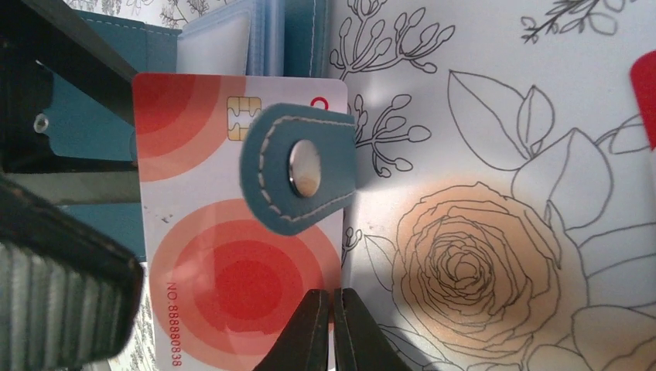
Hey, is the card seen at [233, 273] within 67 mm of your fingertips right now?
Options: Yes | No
Yes
